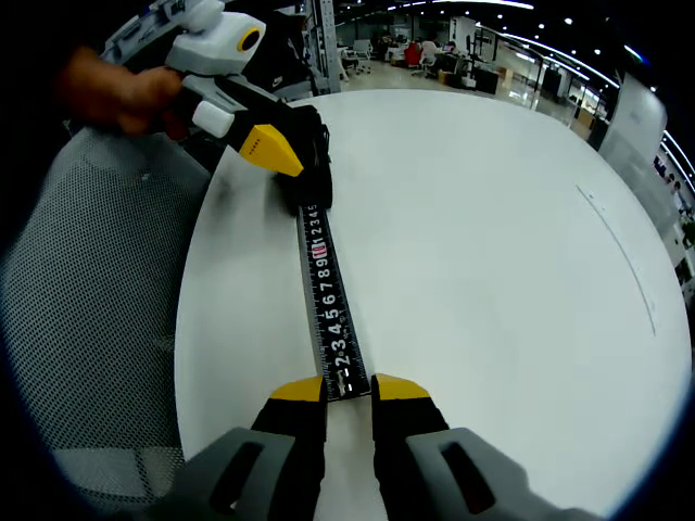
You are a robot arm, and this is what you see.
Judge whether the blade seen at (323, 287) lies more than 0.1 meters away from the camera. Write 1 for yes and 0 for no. 1
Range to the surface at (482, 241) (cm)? The surface at (482, 241) lies at roughly 18.0 centimeters from the camera.
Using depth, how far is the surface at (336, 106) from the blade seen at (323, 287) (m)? The actual distance between the surface at (336, 106) and the blade seen at (323, 287) is close to 0.405 meters.
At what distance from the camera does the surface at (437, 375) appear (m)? Relative to the camera, the surface at (437, 375) sits at a depth of 0.127 meters.
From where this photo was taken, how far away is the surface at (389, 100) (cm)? The surface at (389, 100) is at a depth of 39.2 centimeters.
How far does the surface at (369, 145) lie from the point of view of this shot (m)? The surface at (369, 145) lies at roughly 0.271 meters from the camera.
